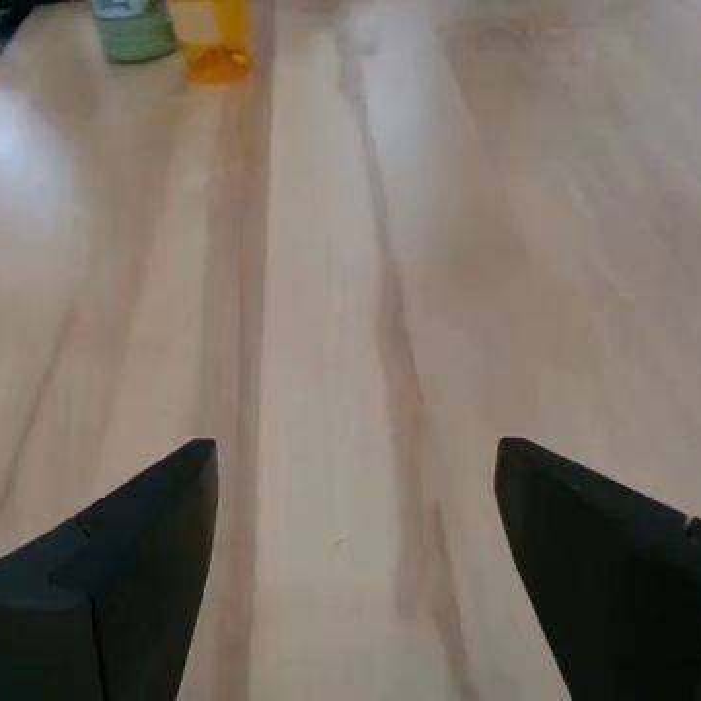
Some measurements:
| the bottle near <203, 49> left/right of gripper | Left. |
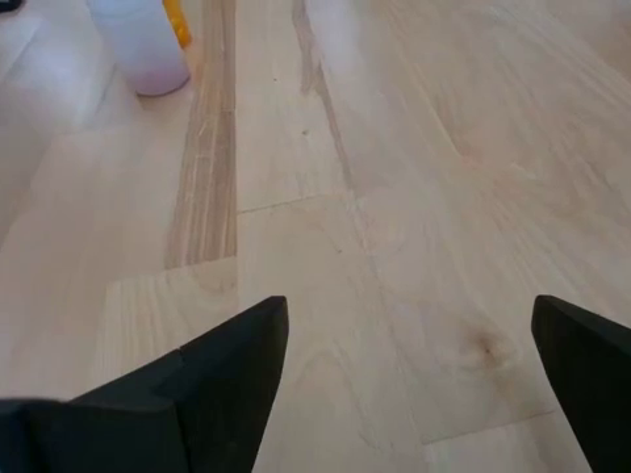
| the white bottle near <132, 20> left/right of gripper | Left. |
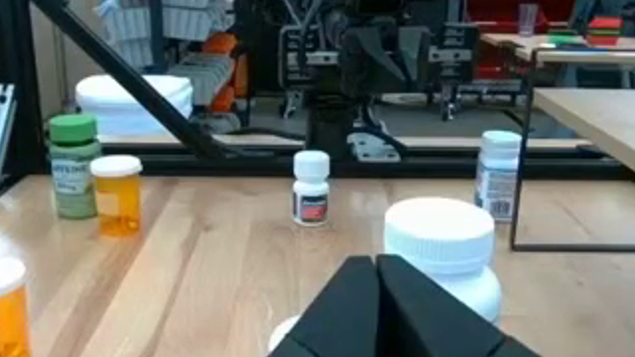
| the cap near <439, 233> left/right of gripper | Right. |
